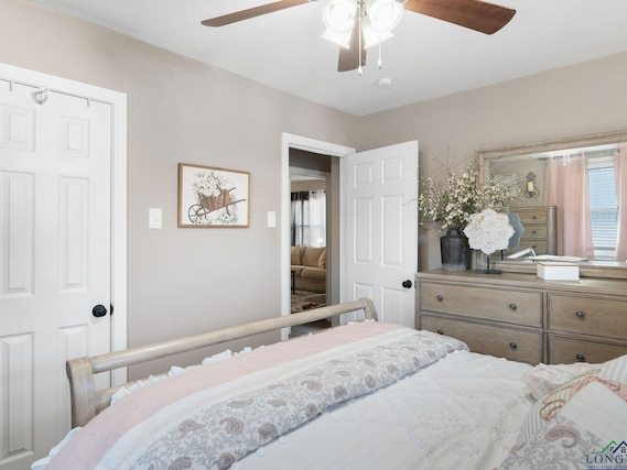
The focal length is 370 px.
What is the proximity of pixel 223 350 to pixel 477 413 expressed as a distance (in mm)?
1824

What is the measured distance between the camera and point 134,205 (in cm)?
216

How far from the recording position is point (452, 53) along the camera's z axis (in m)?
2.37

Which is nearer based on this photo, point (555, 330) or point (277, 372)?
point (277, 372)

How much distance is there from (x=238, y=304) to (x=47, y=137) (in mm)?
1525

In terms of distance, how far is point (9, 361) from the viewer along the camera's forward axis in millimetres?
1735

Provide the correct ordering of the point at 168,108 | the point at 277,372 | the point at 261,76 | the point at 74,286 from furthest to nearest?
the point at 261,76, the point at 168,108, the point at 74,286, the point at 277,372

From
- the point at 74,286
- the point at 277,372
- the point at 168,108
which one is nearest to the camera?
the point at 277,372

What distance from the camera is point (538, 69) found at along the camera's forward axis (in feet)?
8.63

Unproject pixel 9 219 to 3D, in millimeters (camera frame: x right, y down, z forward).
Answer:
(-1452, -74, 1745)

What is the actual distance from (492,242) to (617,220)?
2.44ft

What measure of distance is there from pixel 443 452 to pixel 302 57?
2.30 m

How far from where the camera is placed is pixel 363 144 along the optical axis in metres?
3.69

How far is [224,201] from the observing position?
102 inches

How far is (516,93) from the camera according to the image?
9.12 feet

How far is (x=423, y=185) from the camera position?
129 inches

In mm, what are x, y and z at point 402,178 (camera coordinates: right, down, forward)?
(732, -462, 3048)

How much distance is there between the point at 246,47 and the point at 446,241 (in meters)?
1.98

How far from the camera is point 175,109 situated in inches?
92.0

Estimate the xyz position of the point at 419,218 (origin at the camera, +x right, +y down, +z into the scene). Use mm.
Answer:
(934, -147, 3285)

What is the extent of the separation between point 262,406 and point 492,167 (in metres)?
2.61

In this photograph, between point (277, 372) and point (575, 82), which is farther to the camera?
point (575, 82)

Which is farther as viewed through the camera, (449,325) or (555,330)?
(449,325)
